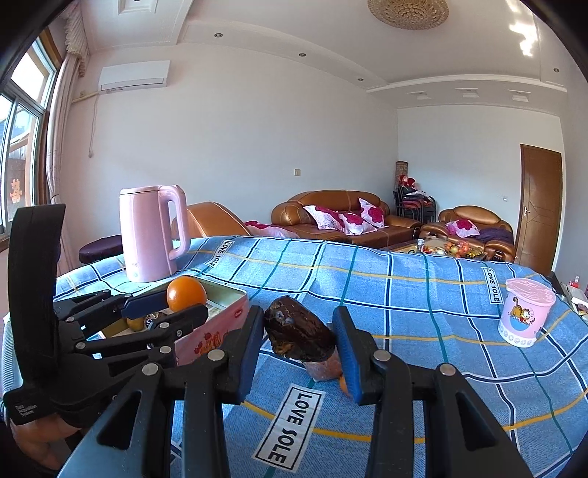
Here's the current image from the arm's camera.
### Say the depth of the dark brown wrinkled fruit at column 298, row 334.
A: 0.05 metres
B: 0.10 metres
B

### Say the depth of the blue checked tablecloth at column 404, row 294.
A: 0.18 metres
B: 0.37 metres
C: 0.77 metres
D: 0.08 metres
B

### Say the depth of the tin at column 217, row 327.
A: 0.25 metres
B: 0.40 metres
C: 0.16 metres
A

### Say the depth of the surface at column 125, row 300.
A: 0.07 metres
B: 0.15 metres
B

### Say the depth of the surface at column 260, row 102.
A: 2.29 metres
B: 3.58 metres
A

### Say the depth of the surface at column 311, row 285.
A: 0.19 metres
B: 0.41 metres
B

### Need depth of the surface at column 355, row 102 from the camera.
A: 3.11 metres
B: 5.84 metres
A

